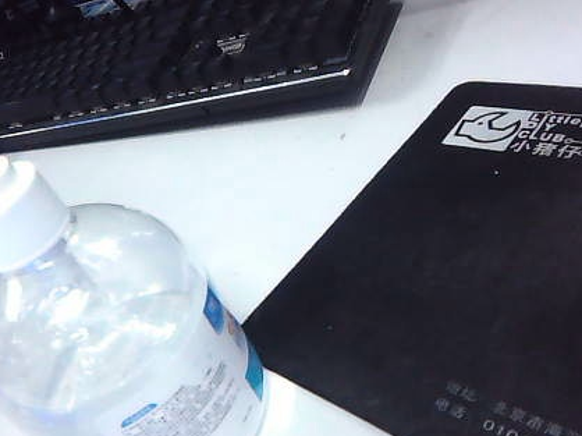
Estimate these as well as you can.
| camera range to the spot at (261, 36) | 41.1 centimetres |
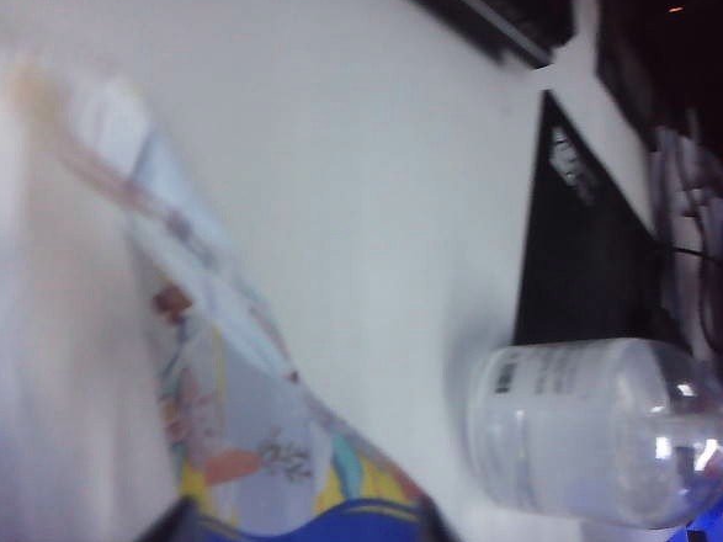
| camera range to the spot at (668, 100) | 59.1 centimetres |
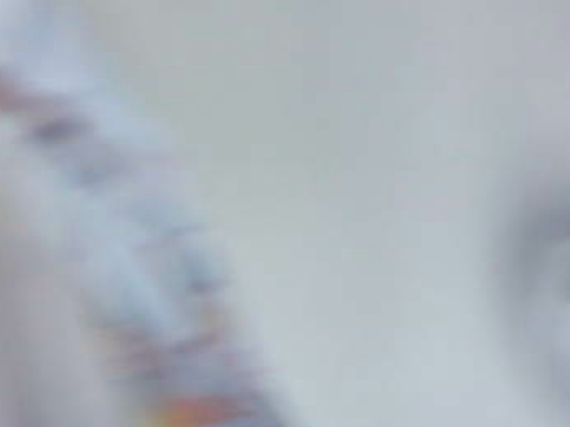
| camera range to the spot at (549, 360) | 26.0 centimetres |
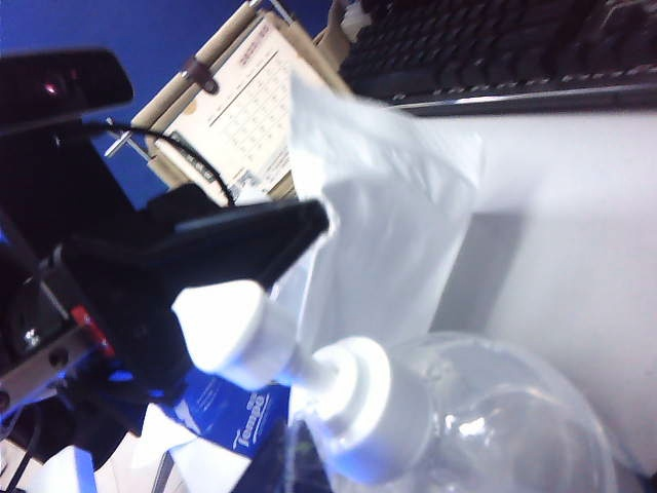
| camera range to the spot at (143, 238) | 16.0 centimetres |
